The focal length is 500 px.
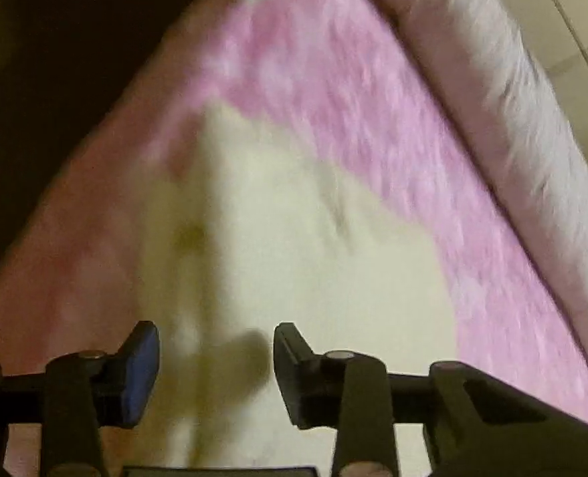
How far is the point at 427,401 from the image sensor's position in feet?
0.311

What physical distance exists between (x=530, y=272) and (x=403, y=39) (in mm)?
407

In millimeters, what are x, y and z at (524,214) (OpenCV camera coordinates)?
(341, -33, 686)

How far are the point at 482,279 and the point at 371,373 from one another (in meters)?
0.500

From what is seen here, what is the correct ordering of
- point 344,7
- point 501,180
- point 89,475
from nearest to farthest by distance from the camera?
point 89,475 < point 344,7 < point 501,180

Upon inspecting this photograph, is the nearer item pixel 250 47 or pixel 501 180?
pixel 250 47

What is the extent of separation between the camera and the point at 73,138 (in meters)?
0.893

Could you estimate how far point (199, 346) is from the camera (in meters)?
0.160

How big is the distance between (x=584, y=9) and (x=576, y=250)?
1443mm

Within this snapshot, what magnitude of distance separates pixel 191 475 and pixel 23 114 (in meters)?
0.943

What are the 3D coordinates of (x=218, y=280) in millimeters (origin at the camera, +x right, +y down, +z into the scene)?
(-26, 14, 172)

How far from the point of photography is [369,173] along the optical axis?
40.3 centimetres

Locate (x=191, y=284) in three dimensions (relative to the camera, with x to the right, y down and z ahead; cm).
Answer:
(-3.6, 1.6, 17.3)

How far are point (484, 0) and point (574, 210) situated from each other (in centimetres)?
35.5

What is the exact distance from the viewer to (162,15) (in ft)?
3.852

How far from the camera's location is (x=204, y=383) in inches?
6.11

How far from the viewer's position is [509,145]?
24.43 inches

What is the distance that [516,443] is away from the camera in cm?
6.7

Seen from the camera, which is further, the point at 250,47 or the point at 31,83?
the point at 31,83

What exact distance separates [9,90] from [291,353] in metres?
0.928

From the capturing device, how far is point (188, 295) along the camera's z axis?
170 millimetres

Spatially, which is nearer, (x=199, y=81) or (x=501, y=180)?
(x=199, y=81)

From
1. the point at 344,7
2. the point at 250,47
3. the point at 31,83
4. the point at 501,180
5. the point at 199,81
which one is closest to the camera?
the point at 199,81
